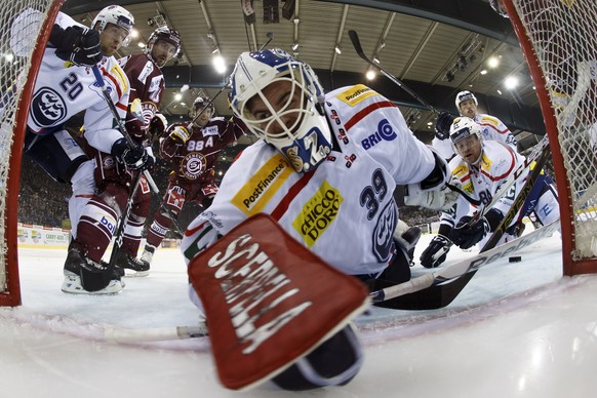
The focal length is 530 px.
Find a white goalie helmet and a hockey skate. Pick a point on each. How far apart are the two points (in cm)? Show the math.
White goalie helmet: pixel (285, 116), depth ≈ 143.5 cm
Hockey skate: pixel (88, 276), depth ≈ 224.5 cm
Offset across the image ≈ 101.9 cm
Depth offset = 224.5 − 143.5 = 81.0 cm
Total distance = √(offset across the image² + depth offset²) = √(101.9² + 81.0²) = 130.2 cm
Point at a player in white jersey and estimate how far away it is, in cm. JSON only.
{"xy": [320, 175], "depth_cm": 147.1}
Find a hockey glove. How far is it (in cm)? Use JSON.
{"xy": [475, 229], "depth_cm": 230.1}
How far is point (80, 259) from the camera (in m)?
2.250
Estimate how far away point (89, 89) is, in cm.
242.7
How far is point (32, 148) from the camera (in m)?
2.452
